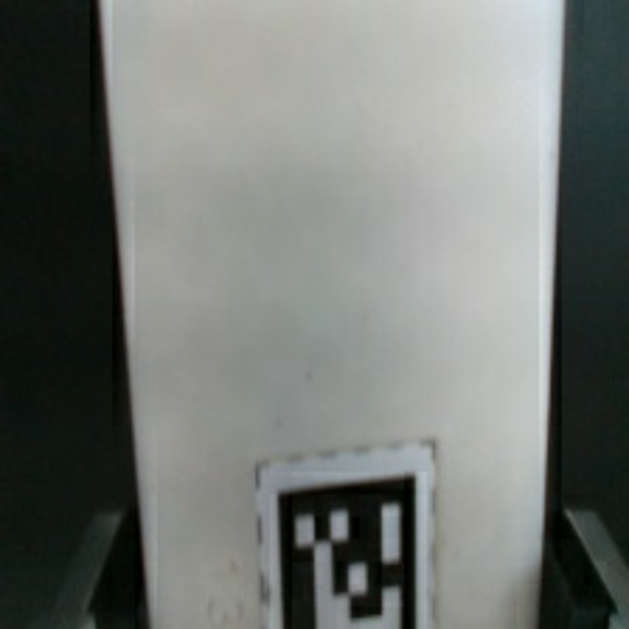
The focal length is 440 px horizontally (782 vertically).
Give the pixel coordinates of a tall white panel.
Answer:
[324, 282]

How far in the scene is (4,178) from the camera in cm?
19.9

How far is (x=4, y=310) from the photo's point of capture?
0.21 meters

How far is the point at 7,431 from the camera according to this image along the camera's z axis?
0.21m
